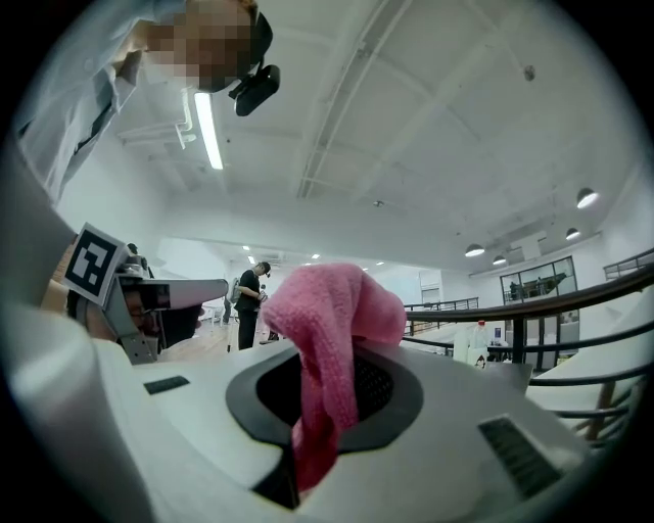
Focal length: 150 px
(1) How far is the surface at (283, 139) from me, looking through this camera?
Solution: 2.00m
(2) Could you figure out which of the surface at (325, 188) and the surface at (428, 267) is farther away?
Solution: the surface at (428, 267)
(3) what is distance between the surface at (361, 130) and the surface at (325, 188)
Solution: 1.48m
